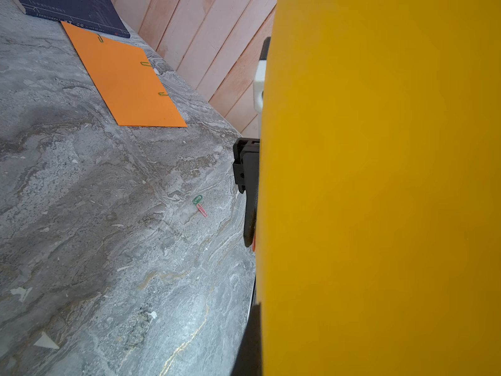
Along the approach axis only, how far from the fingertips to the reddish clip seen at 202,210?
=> 0.256 metres
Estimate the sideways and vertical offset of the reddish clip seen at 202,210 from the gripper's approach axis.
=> Left: 0.106 metres and down: 0.107 metres
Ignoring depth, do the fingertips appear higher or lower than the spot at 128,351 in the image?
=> Higher
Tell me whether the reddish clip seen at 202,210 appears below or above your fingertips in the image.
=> Above
